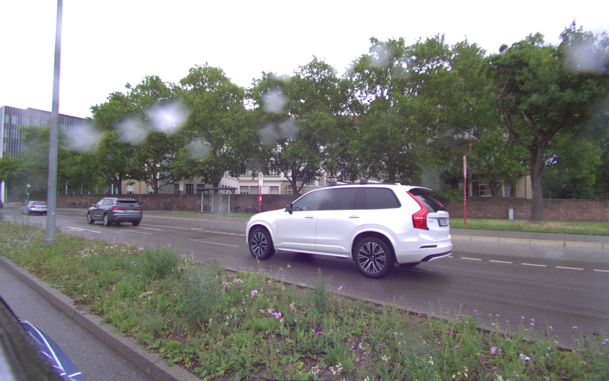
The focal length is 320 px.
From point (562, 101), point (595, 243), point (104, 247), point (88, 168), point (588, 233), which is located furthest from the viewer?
point (88, 168)

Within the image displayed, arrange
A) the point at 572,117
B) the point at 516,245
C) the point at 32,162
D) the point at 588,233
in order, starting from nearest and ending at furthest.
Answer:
the point at 516,245
the point at 588,233
the point at 572,117
the point at 32,162

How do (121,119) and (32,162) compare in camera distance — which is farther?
(32,162)

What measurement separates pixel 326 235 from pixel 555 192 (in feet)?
243

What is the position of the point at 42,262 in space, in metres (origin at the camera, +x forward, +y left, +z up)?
(6.70, 5.43, -1.49)

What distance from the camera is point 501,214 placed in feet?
15.1

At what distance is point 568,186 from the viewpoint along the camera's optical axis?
6344 centimetres

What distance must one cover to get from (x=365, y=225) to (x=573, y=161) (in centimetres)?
3528

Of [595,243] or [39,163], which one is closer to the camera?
[595,243]

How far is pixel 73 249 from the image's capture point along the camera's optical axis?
8017 millimetres

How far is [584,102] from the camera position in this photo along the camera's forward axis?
14556 millimetres

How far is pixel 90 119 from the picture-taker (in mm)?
39131

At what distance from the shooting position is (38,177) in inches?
2222

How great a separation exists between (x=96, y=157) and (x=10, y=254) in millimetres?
38032

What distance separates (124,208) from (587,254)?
19.9m

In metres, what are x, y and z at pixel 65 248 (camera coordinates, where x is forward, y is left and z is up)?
(7.72, 5.72, -1.41)

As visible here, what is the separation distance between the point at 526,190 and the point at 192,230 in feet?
159

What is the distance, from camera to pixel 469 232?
4.82m

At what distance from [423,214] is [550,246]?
9.18 meters

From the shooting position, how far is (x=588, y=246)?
34.9 feet

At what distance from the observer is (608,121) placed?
15524 millimetres

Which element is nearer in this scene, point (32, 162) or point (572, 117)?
point (572, 117)

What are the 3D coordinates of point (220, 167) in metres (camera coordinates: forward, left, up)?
(41.63, 10.41, 2.79)
